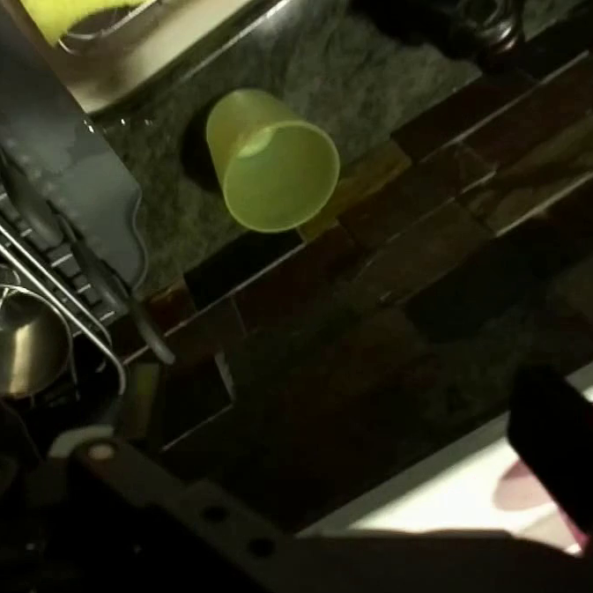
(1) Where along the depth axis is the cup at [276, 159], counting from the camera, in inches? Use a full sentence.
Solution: From the lens, the cup at [276, 159] is about 17 inches away.
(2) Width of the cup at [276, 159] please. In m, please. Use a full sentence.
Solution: Side to side, the width of the cup at [276, 159] is about 0.07 metres.
